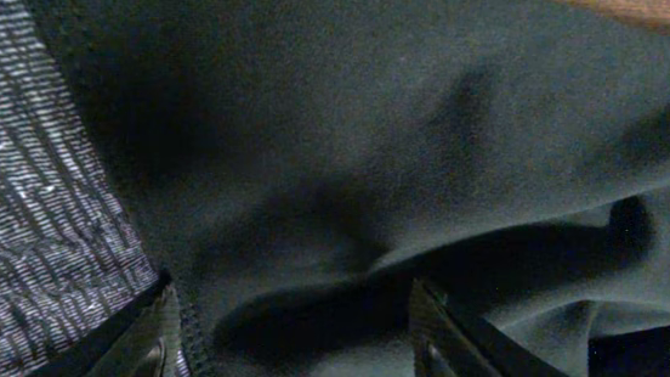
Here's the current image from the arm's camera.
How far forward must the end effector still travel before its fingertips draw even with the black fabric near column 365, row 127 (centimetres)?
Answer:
about 3.0 centimetres
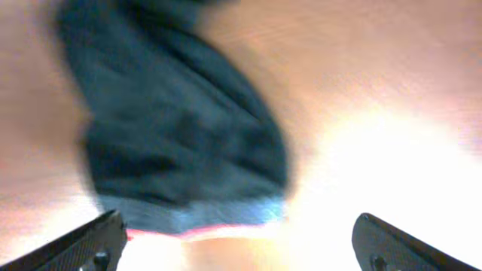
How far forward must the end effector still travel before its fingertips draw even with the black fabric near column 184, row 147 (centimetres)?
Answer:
about 18.2 centimetres
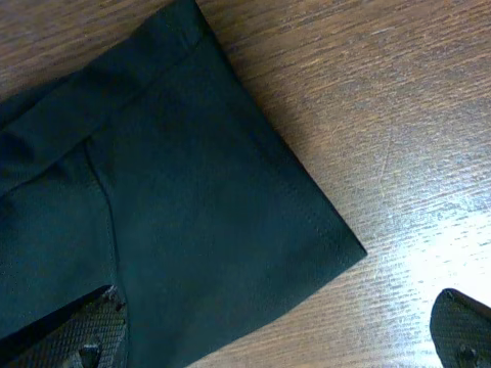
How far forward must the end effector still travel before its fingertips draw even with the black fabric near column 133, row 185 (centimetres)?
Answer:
about 6.3 centimetres
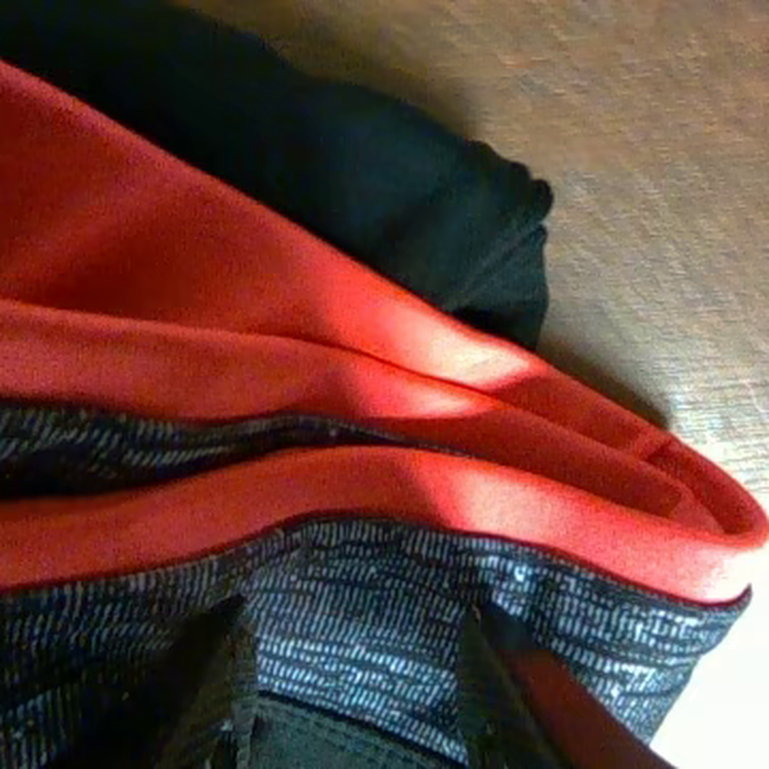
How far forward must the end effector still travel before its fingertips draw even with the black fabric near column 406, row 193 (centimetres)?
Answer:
about 3.4 centimetres
